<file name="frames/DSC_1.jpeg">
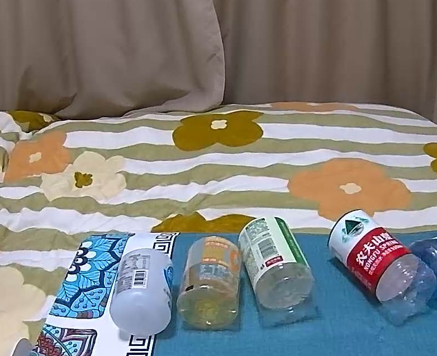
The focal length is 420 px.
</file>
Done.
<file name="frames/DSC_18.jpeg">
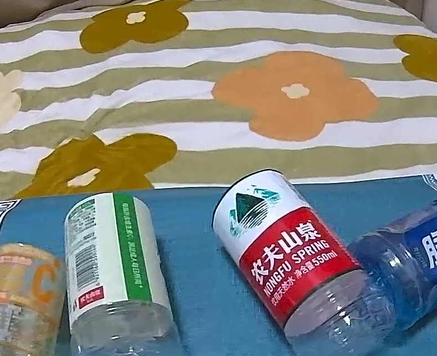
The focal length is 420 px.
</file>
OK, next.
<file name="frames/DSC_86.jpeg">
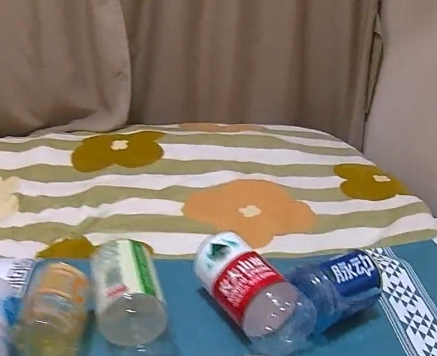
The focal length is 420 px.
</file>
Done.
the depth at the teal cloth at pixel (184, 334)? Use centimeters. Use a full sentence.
The camera depth at the teal cloth at pixel (184, 334) is 36.7 centimetres.
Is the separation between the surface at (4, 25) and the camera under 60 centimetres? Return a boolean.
false
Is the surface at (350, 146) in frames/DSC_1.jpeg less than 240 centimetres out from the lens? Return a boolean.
true
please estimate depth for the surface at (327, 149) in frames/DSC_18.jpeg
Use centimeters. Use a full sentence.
Seen from the camera, the surface at (327, 149) in frames/DSC_18.jpeg lies at a depth of 64.5 centimetres.
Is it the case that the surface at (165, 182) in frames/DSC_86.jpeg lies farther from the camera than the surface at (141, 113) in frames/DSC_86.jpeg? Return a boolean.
false
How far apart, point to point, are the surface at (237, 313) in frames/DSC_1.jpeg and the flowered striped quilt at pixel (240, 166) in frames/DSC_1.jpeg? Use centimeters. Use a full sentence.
The estimated distance from the flowered striped quilt at pixel (240, 166) in frames/DSC_1.jpeg to the surface at (237, 313) in frames/DSC_1.jpeg is 71.7 centimetres.
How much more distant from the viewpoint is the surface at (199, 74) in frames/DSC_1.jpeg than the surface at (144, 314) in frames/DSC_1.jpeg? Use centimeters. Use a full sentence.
Taking the surface at (144, 314) in frames/DSC_1.jpeg as the reference, the surface at (199, 74) in frames/DSC_1.jpeg is farther away by 106.2 centimetres.
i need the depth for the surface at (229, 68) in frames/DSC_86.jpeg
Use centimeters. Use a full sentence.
The camera depth at the surface at (229, 68) in frames/DSC_86.jpeg is 147.5 centimetres.
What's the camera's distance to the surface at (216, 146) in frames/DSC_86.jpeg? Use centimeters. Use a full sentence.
From the lens, the surface at (216, 146) in frames/DSC_86.jpeg is about 122.1 centimetres away.
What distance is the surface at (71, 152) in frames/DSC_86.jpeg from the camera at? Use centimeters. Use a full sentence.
The surface at (71, 152) in frames/DSC_86.jpeg lies at roughly 118.1 centimetres from the camera.
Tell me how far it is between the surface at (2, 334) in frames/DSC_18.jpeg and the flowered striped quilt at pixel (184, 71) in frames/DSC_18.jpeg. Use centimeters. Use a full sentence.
The distance from the surface at (2, 334) in frames/DSC_18.jpeg to the flowered striped quilt at pixel (184, 71) in frames/DSC_18.jpeg is 69.8 centimetres.
